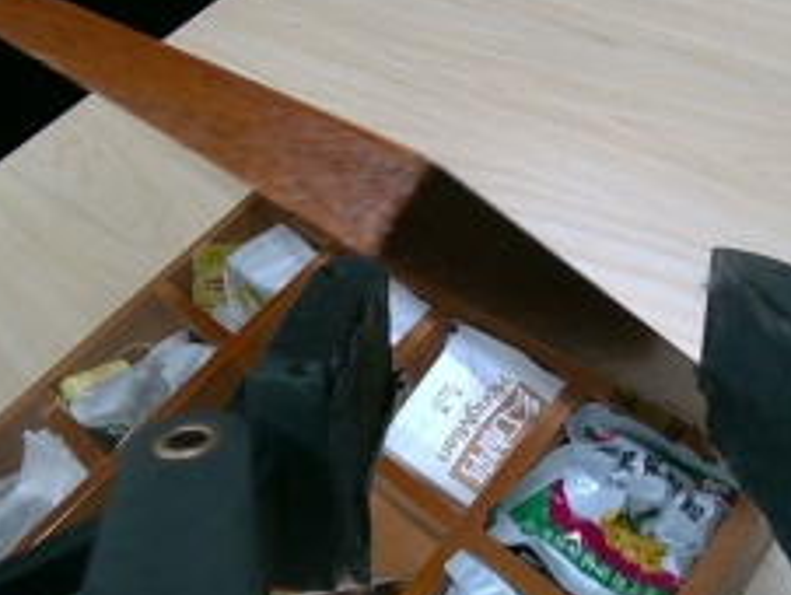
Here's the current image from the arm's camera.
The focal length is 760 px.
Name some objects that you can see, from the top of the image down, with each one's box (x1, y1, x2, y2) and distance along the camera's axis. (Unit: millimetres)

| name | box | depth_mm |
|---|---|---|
| white paper packet | [224, 224, 315, 315] | 326 |
| yellow tea bag packet | [192, 245, 234, 312] | 341 |
| white paper packet | [388, 280, 430, 346] | 298 |
| white paper packet | [385, 322, 564, 504] | 262 |
| white tea bag | [66, 332, 214, 438] | 293 |

